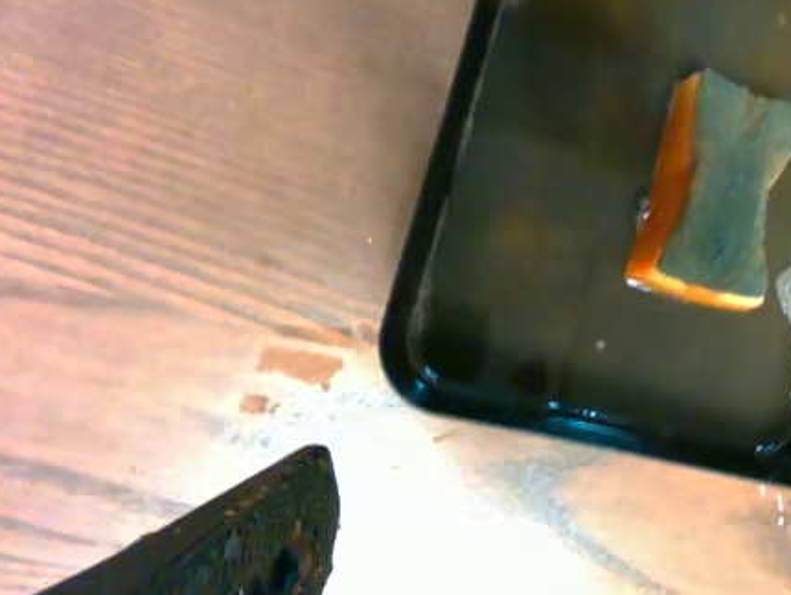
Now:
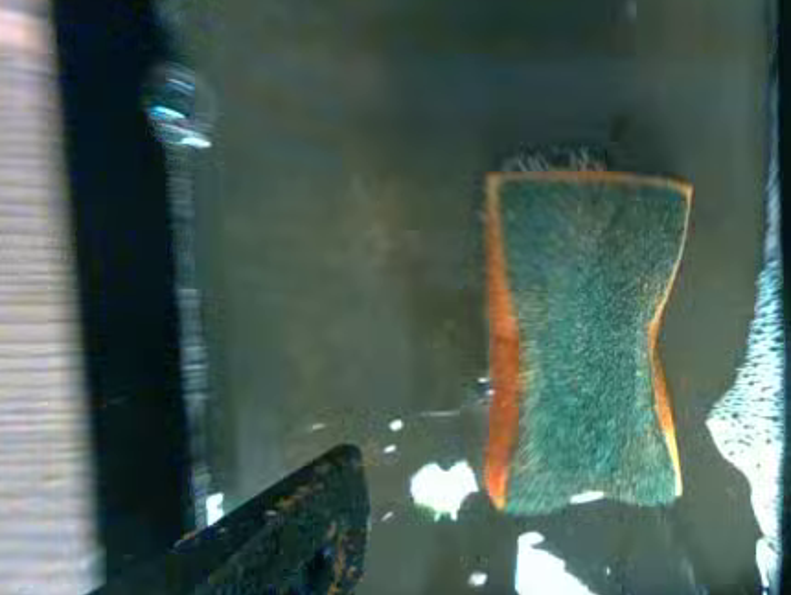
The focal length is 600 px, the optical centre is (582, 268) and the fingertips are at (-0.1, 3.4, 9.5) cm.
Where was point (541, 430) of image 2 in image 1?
[696, 223]
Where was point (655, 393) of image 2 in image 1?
[762, 235]
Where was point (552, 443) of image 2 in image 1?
[699, 234]
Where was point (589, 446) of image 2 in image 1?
[719, 246]
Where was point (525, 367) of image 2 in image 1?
[696, 179]
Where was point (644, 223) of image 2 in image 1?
[779, 124]
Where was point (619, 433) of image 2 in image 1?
[736, 248]
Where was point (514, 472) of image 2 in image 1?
[671, 243]
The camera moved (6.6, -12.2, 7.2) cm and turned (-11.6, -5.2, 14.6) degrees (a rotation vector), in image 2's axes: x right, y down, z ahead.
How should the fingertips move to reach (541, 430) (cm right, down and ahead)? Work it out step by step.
In image 1: (696, 223)
Lens distortion: small
Without the rotation = (696, 223) rotated by (11.6, 5.2, -14.6) degrees = (727, 59)
Disparity in y = 59 − 430 = -371 px
Pixels from centre = 59 − 268 = -209 px
Depth = (focal length × move down − pixels from centre × move ahead) ÷ disparity = (600 × (-12.2) − (-209) × 7.2) ÷ (-371) = (-7320 − (-1504.8)) ÷ (-371) = -5815.2 ÷ (-371) = 15.7 cm
Right of the camera = (x − centre x) × depth ÷ focal length = (541 − 582) × 15.7 ÷ 600 = -1.1 cm
Down from the camera = (y − centre y) × depth ÷ focal length = (430 − 268) × 15.7 ÷ 600 = 4.2 cm
From the fingertips = (right, down, depth) − fingertips = (-1.1, 4.2, 15.7) − (-0.1, 3.4, 9.5) = (-1.0, 0.8, 6.2) cm
If I closed now, would that point be between the fingertips? no
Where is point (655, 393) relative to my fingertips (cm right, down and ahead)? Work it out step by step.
In image 1: (762, 235)
Lens distortion: small
Without the rotation = (762, 235) rotated by (11.6, 5.2, -14.6) degrees = (800, 52)
Disparity in y = 52 − 393 = -341 px
Pixels from centre = 52 − 268 = -216 px
Depth = (focal length × move down − pixels from centre × move ahead) ÷ disparity = (600 × (-12.2) − (-216) × 7.2) ÷ (-341) = (-7320 − (-1555.2)) ÷ (-341) = -5764.8 ÷ (-341) = 16.9 cm
Right of the camera = (x − centre x) × depth ÷ focal length = (655 − 582) × 16.9 ÷ 600 = 2.1 cm
Down from the camera = (y − centre y) × depth ÷ focal length = (393 − 268) × 16.9 ÷ 600 = 3.5 cm
From the fingertips = (right, down, depth) − fingertips = (2.1, 3.5, 16.9) − (-0.1, 3.4, 9.5) = (2.2, 0.1, 7.4) cm
If I closed now, would that point be between the fingertips? no
